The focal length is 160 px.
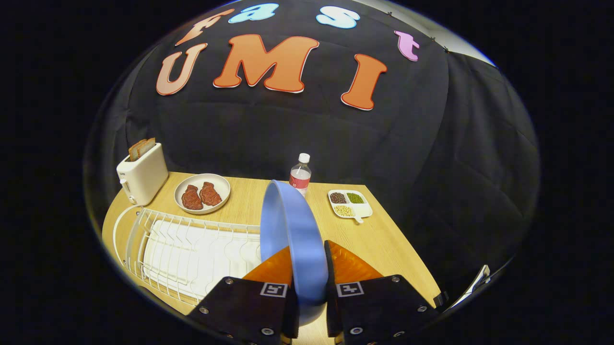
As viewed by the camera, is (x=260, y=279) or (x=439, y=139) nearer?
(x=260, y=279)

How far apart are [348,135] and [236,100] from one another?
1.524 ft

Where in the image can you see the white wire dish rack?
[187, 251]

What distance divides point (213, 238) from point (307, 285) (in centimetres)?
32.7

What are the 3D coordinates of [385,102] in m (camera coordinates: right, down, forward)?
(0.313, -0.369, 0.535)

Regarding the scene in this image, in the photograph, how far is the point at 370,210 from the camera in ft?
1.648

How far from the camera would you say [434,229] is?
2.015ft

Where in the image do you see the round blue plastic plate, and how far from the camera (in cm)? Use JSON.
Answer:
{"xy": [292, 235], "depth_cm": 9.8}

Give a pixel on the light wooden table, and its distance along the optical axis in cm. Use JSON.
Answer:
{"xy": [383, 244], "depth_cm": 39.0}

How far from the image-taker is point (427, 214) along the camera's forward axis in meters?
0.673

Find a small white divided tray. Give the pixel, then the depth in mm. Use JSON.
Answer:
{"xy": [350, 205], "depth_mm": 508}

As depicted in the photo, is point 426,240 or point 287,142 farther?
point 426,240

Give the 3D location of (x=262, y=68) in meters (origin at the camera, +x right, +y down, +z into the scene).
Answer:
(-0.166, -0.434, 0.385)

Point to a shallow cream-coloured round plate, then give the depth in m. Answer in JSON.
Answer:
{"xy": [200, 179], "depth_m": 0.453}

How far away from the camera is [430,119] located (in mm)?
563

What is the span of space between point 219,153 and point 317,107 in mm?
436

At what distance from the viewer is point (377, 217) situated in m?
0.506

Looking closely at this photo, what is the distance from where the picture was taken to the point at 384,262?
32.4 centimetres

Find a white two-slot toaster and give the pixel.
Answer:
(142,175)

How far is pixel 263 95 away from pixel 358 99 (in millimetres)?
355

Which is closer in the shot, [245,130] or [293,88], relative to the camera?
[293,88]

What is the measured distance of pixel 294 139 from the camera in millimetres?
584

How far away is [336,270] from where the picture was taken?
8.6cm
